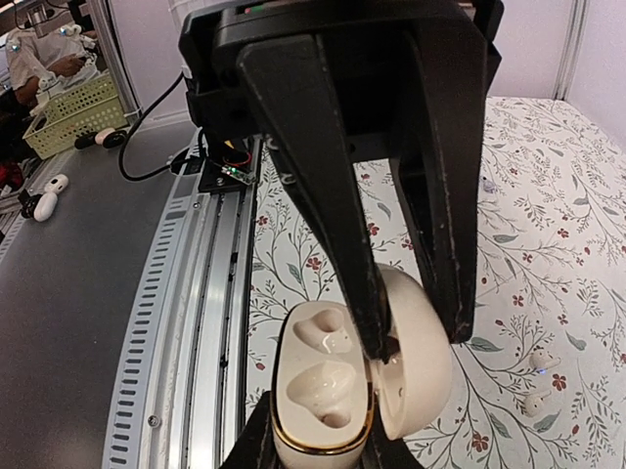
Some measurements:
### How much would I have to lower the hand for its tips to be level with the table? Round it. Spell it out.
seventeen centimetres

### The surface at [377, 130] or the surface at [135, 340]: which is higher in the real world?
the surface at [377, 130]

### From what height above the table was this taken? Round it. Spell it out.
twenty-seven centimetres

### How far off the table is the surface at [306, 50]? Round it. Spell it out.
twenty-five centimetres

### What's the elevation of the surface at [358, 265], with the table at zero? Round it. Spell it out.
twenty-two centimetres

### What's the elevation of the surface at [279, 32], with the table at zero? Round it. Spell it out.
twenty-five centimetres

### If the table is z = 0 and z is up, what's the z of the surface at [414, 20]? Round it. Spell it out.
twenty-six centimetres

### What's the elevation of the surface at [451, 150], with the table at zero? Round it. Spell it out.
twenty-three centimetres

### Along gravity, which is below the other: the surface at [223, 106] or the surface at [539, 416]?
the surface at [539, 416]

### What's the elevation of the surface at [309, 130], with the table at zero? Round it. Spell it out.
twenty-four centimetres

